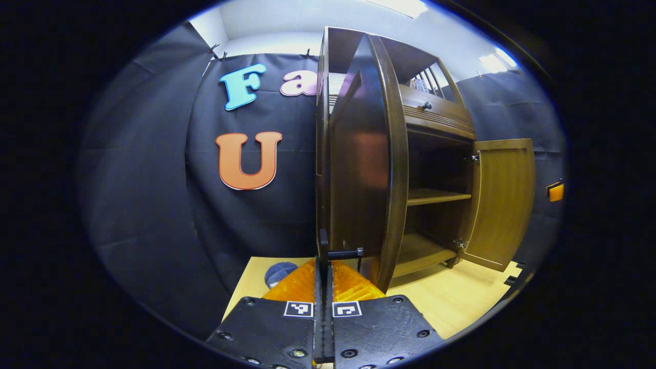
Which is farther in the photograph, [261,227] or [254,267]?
[261,227]

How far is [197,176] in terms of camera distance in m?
0.580

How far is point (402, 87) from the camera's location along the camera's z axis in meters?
0.334

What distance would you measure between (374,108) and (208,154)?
0.754 m

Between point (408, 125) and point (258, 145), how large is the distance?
0.610 meters

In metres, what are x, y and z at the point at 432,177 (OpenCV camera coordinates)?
(0.490, -0.052, 0.639)

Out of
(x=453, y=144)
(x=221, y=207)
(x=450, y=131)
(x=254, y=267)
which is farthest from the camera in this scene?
(x=221, y=207)

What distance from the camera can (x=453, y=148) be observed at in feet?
1.601

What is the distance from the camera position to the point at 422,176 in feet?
2.343

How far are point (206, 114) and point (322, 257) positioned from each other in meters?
0.855

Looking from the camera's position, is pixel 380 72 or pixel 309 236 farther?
pixel 309 236

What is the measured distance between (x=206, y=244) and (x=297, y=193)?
21.89 inches

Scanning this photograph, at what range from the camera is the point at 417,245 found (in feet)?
1.943

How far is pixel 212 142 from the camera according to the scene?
23.54 inches

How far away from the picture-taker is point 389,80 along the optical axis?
94mm

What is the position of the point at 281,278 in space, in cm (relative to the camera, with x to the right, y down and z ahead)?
(-9.2, 21.4, 28.0)

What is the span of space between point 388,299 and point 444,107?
56.1 centimetres

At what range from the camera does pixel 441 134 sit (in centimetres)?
35.8

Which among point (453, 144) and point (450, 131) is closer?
point (450, 131)

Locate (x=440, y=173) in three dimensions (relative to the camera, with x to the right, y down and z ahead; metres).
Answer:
(0.496, -0.066, 0.582)

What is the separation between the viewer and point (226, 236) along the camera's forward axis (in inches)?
25.93

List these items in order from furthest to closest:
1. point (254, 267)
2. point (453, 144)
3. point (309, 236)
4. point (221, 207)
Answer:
point (309, 236) > point (221, 207) > point (254, 267) > point (453, 144)

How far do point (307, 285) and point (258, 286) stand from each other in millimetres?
515
